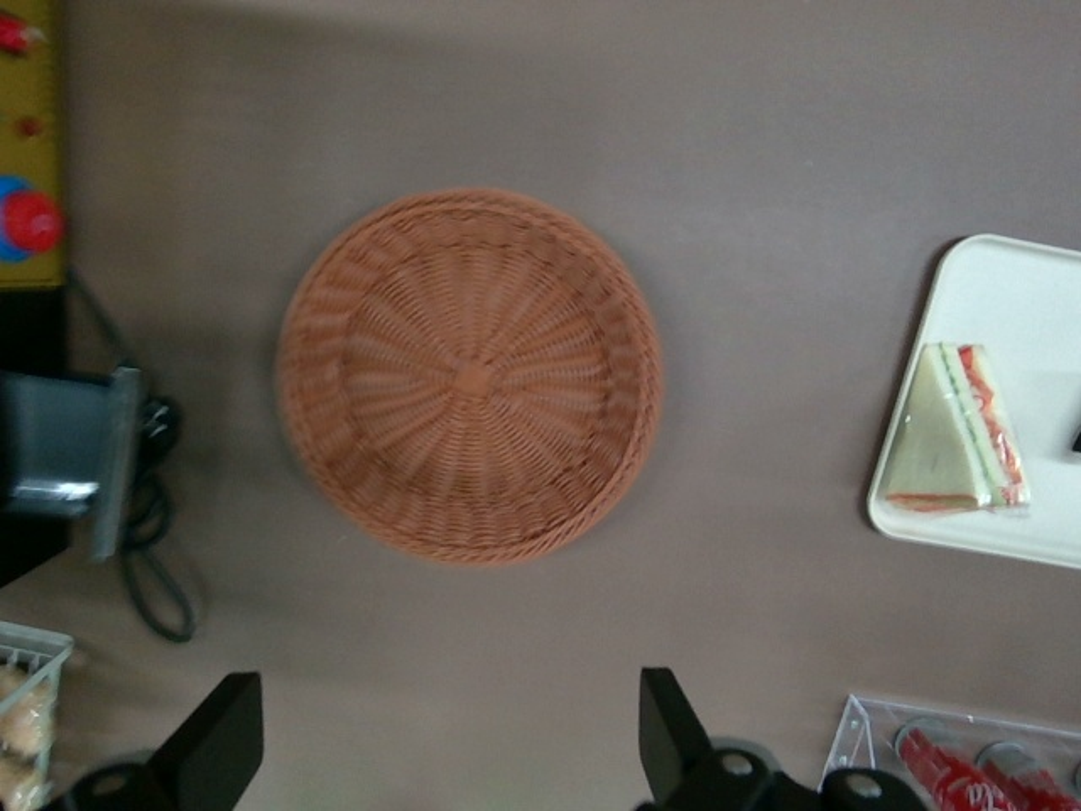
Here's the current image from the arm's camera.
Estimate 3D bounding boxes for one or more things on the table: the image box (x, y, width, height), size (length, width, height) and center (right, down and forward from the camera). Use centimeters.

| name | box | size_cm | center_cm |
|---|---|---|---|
| brown wicker basket | [279, 189, 383, 375] | [29.0, 28.9, 5.0] | [-5.6, -2.0, 53.8] |

